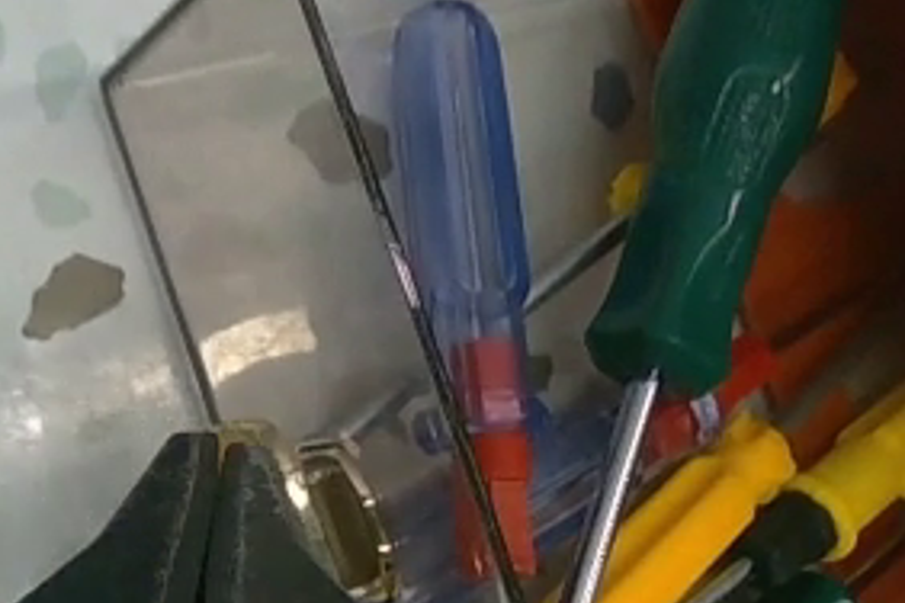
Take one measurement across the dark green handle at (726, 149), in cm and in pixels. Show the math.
Actual size ≈ 2.5 cm
Edge pixels: (651, 129), (791, 166)
Size in the image = √((791 - 651)² + (166 - 129)²) = 145 px
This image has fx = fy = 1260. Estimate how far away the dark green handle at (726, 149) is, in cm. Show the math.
Distance from the camera = focal length × actual size / size in the image = 1260 × 2.5 / 145 = 21.7 cm
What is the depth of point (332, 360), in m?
0.17
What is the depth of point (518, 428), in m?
0.21
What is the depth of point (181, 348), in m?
0.21
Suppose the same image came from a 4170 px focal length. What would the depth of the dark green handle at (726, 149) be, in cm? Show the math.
Distance from the camera = focal length × actual size / size in the image = 4170 × 2.5 / 145 = 71.9 cm
